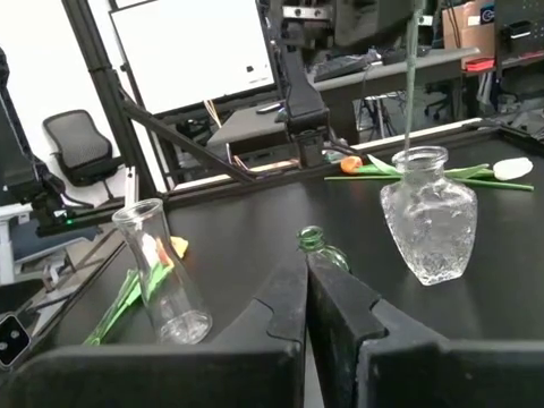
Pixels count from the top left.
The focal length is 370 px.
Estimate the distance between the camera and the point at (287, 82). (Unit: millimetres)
693
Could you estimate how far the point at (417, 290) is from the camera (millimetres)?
364
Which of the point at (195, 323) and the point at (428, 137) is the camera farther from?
point at (428, 137)
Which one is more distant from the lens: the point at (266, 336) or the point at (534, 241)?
point at (534, 241)
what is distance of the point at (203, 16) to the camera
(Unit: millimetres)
3101
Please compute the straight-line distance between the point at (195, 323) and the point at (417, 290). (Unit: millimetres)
225
